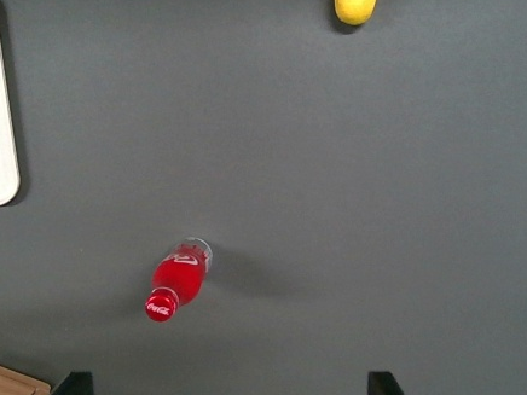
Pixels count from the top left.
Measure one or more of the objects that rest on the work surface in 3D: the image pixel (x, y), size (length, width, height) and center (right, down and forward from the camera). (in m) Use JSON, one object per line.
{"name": "red Coca-Cola bottle", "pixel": [178, 279], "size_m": [0.048, 0.043, 0.182], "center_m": [-0.088, 0.080, 0.520]}

